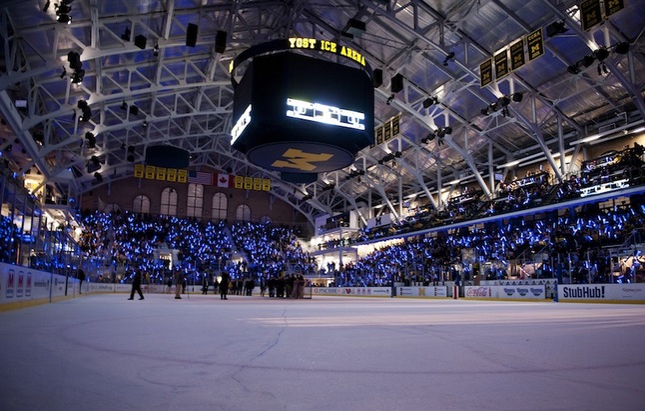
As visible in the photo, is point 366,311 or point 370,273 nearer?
point 366,311

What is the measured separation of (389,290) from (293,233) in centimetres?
2882

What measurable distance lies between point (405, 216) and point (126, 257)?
86.3 ft

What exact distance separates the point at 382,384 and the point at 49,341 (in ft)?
11.8

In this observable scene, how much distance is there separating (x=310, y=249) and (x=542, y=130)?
33772 millimetres

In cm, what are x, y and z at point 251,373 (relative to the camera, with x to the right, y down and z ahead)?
(-47, 109, 307)

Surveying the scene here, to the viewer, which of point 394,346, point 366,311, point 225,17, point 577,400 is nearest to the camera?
point 577,400

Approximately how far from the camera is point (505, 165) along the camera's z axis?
37.1m

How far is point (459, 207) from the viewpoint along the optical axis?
38.6m

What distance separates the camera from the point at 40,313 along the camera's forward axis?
30.0 feet

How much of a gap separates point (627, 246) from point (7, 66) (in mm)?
26969

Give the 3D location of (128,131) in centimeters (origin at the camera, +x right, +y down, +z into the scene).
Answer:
(-1673, -636, 4047)

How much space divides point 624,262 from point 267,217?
153ft

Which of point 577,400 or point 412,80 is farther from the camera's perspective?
point 412,80

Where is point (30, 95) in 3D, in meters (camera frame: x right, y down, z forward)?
(-16.00, -6.02, 25.73)

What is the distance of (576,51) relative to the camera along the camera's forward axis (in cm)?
2622

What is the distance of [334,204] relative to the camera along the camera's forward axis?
58688mm

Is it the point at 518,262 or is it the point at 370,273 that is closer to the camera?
the point at 518,262

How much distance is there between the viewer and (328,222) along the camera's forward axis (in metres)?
56.6

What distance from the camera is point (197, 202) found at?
186 ft

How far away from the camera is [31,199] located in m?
12.0

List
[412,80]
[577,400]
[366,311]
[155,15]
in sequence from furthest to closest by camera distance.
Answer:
[412,80] → [155,15] → [366,311] → [577,400]

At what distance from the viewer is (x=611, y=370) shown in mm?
3193
